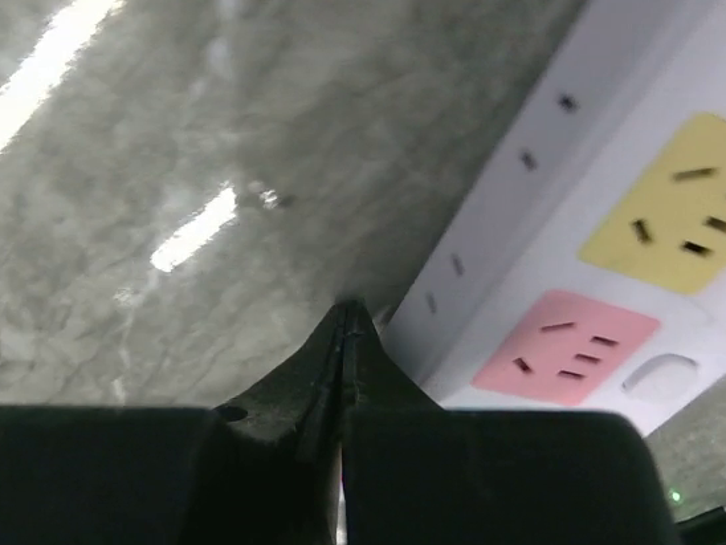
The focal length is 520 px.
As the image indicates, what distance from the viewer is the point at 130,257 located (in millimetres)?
132

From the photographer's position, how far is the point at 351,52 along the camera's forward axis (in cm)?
10.3

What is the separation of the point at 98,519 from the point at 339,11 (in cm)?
9.4

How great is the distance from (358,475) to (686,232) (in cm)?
9.6

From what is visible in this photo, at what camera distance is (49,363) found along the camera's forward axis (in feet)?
0.51

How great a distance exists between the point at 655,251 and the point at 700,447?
16.5 cm

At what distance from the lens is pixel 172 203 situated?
0.402 feet

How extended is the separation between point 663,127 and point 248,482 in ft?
0.27

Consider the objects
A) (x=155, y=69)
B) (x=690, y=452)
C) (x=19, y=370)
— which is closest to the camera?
(x=155, y=69)

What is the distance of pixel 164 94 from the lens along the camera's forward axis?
106 mm

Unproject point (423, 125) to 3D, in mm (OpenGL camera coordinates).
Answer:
(13, 33, -115)

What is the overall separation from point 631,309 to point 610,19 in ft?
0.20

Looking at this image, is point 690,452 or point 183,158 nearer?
point 183,158

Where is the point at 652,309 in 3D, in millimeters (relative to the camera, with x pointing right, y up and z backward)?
(64, -8, -114)

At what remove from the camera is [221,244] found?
13.1cm

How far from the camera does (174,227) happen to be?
0.13 metres

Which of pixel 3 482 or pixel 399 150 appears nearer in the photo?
pixel 3 482

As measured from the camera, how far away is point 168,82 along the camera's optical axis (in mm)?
104

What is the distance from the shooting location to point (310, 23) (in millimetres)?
99

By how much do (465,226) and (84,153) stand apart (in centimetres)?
8.6

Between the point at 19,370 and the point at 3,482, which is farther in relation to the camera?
the point at 19,370

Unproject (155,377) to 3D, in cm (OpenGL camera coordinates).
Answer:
(-6.4, -3.2, -16.2)

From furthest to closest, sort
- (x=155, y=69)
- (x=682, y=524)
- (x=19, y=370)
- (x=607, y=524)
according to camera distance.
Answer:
(x=682, y=524) > (x=19, y=370) > (x=155, y=69) > (x=607, y=524)
